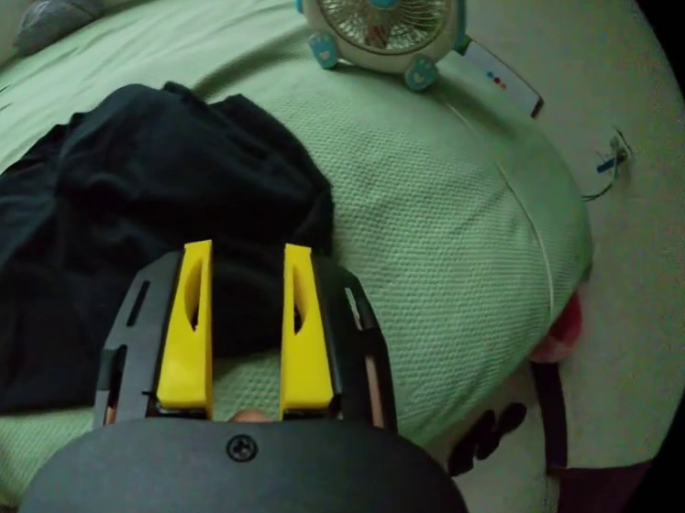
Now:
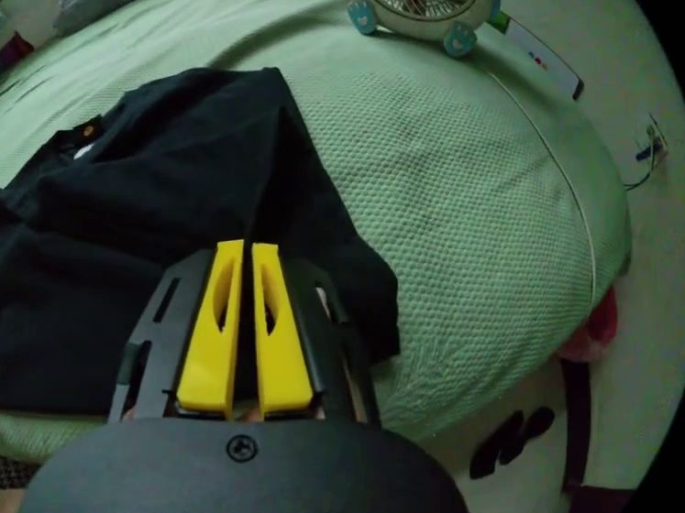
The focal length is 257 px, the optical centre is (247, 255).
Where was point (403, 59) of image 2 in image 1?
[365, 95]
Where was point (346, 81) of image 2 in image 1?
[307, 125]
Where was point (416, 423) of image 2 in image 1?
hidden
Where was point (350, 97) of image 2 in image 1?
[312, 143]
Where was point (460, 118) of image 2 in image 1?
[420, 158]
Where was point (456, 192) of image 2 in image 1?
[414, 238]
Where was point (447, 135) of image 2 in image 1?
[407, 178]
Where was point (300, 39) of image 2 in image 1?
[262, 76]
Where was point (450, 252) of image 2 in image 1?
[408, 299]
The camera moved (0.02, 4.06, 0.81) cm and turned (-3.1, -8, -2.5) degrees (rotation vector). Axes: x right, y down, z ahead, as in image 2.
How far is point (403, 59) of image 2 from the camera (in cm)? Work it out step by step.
Match in image 1: (365, 95)
Lens distortion: too large to triangulate
Depth ≈ 27.4 cm
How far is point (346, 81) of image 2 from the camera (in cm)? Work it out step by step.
Match in image 1: (307, 125)
Lens distortion: too large to triangulate
Depth ≈ 26.0 cm
